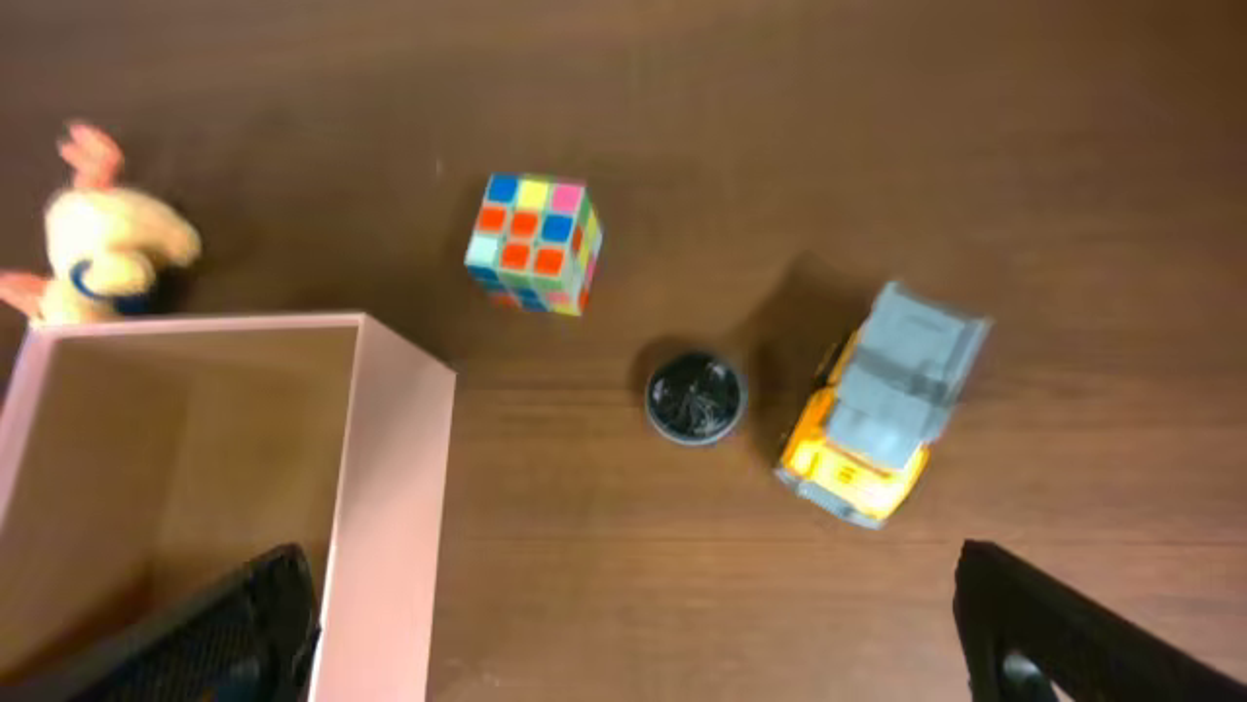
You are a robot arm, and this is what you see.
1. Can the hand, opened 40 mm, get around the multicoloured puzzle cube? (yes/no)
no
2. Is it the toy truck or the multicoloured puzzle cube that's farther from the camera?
multicoloured puzzle cube
